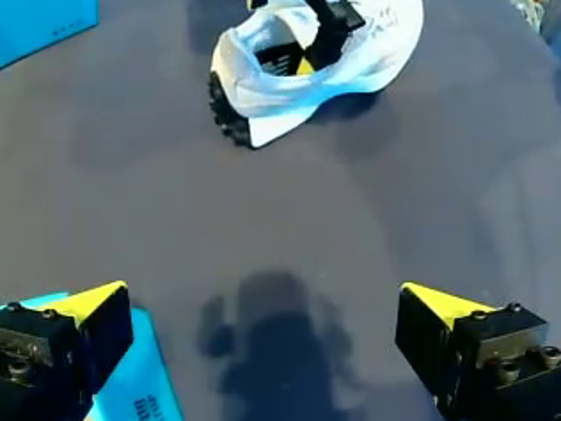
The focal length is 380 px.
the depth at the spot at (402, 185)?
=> about 38 cm
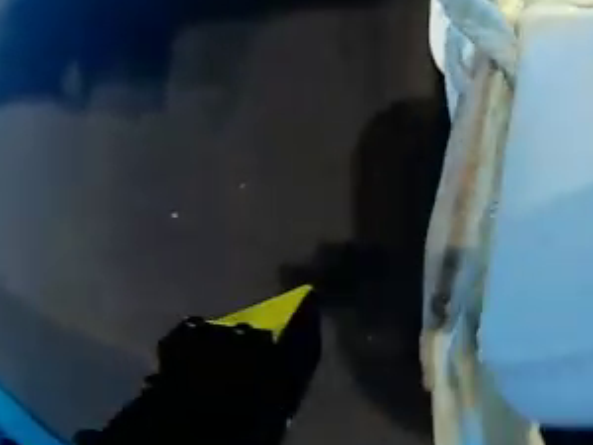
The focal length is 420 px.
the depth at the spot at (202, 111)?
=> about 21 cm
